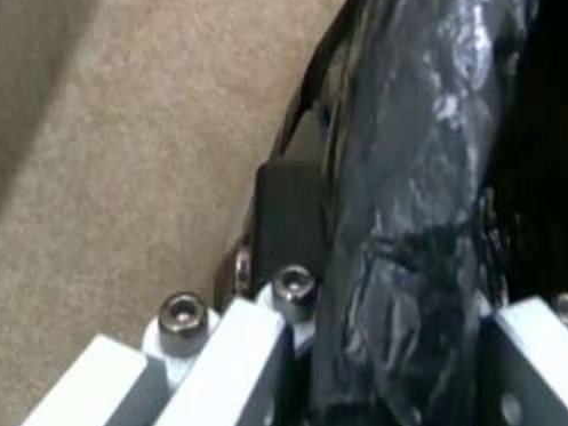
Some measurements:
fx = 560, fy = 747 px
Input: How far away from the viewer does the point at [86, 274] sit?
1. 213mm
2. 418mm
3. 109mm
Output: 2
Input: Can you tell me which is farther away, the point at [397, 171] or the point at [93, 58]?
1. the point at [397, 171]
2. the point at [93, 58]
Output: 2
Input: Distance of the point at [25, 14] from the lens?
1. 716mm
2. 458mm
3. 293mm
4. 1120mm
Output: 2
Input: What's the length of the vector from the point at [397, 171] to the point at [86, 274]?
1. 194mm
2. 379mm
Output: 2
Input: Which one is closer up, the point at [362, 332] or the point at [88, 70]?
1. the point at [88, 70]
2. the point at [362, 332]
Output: 2
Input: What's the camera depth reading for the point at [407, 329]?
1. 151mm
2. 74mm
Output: 2
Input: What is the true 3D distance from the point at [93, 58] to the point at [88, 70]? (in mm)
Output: 9mm
